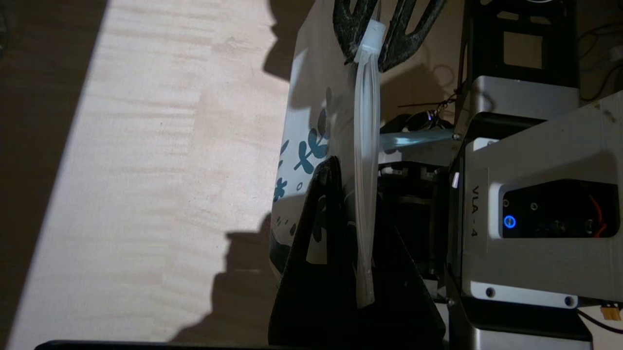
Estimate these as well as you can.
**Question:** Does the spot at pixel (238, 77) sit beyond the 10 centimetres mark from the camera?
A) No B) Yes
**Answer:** B)

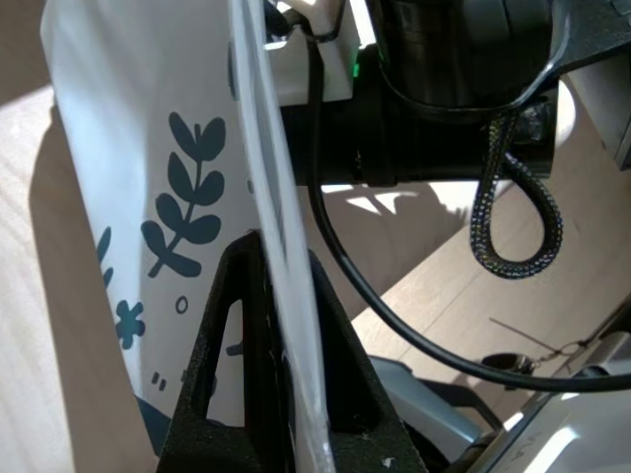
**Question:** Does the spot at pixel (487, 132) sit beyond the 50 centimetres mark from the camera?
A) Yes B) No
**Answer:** B)

